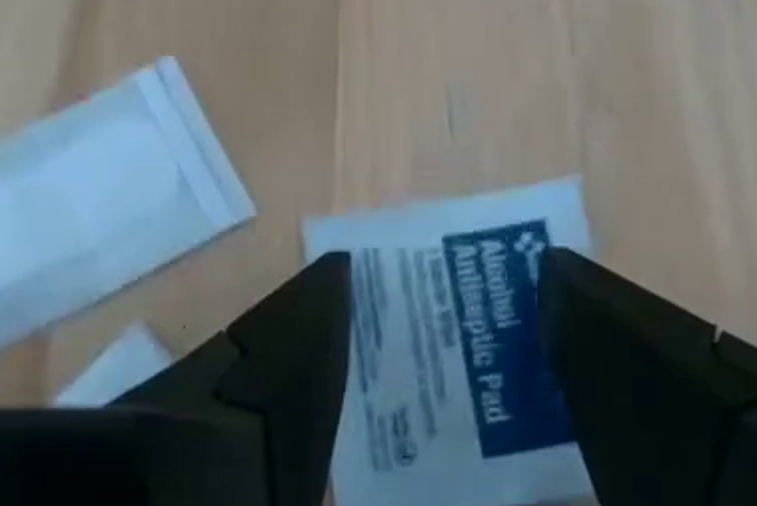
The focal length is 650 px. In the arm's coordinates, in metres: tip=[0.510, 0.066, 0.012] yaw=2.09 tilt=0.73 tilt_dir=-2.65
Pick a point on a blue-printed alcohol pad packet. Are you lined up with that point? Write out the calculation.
Blue-printed alcohol pad packet: pixel (454, 447)
Where the gripper would land, going straight down: (439, 281)
Offset right in the image ≈ 0.002 m
Offset up in the image ≈ -0.027 m
Image right, in the arm's axes = (cos(yaw), sin(yaw)) = (cos(2.09), sin(2.09)) = (-0.496, 0.868)
Image up, in the arm's axes = (-sin(yaw), cos(yaw)) = (-0.868, -0.496)
Move = offset right · image right + offset up · image up = 0.002 · (-0.496, 0.868) + (-0.027) · (-0.868, -0.496) = (0.022, 0.015) m
Goal = tip + move = (0.510, 0.066) + (0.022, 0.015) = (0.532, 0.081) m
Distance to move = √(0.022² + 0.015²) = 0.027 m
Lined up (within 0.02 m)? 0.027 ≥ 0.02, so no
